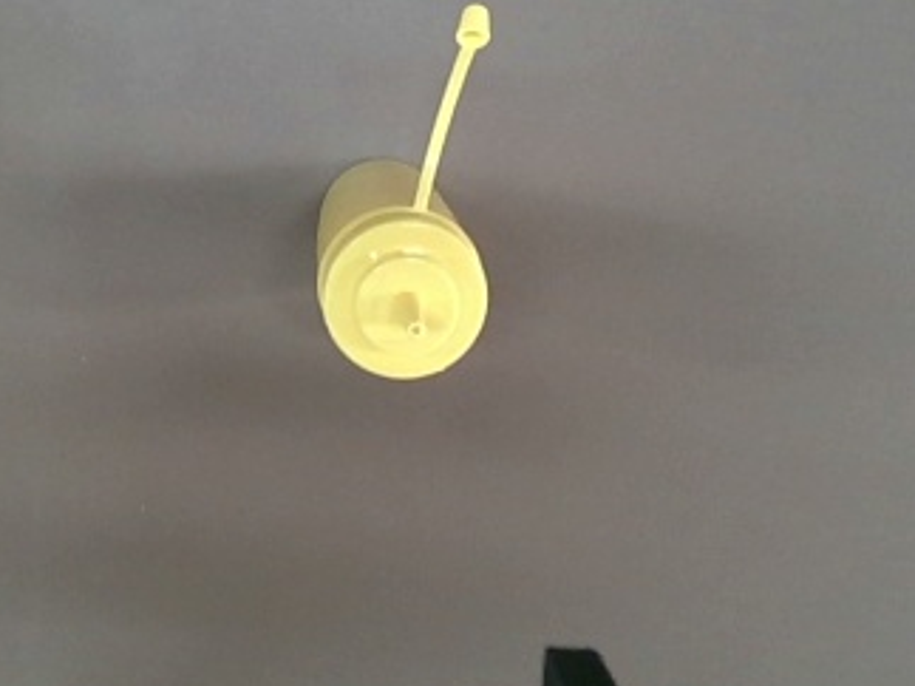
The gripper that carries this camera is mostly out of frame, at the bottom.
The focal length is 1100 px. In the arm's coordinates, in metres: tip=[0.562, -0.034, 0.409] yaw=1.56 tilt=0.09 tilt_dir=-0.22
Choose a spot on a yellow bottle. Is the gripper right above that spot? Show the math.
Yellow bottle: at (403, 290)
Going straight down, the gripper lands at: (288, 226)
Error right in the picture ≈ 0.046 m
Error up in the picture ≈ 0.003 m
Picture right, in the arm's axes = (cos(yaw), sin(yaw)) = (cos(1.56), sin(1.56)) = (0.011, 1.000)
Picture up, in the arm's axes = (-sin(yaw), cos(yaw)) = (-1.000, 0.011)
Move = error right × picture right + error up × picture up = 0.046 × (0.011, 1.000) + 0.003 × (-1.000, 0.011) = (-0.002, 0.046) m
New position = tip + move = (0.562, -0.034) + (-0.002, 0.046) = (0.560, 0.012) m
Length of the move = √((-0.002)² + 0.046²) = 0.046 m
Lined up (within 0.02 m)? 0.046 ≥ 0.02, so no
